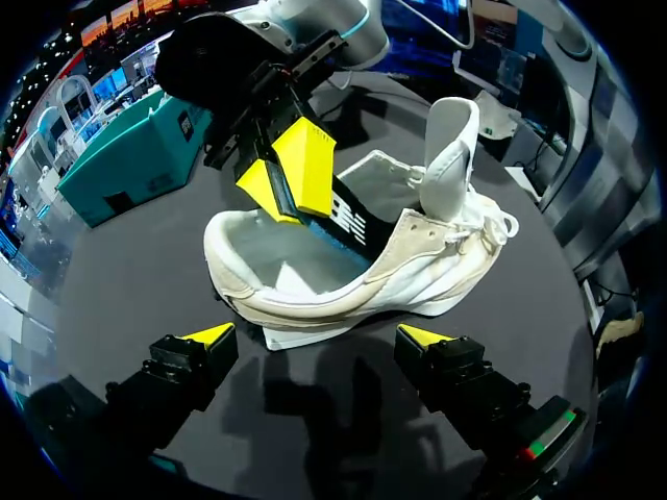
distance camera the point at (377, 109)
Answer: 0.428 meters
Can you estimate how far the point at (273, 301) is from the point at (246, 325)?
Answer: 0.098 meters
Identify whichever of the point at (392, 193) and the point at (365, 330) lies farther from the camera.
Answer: The point at (365, 330)
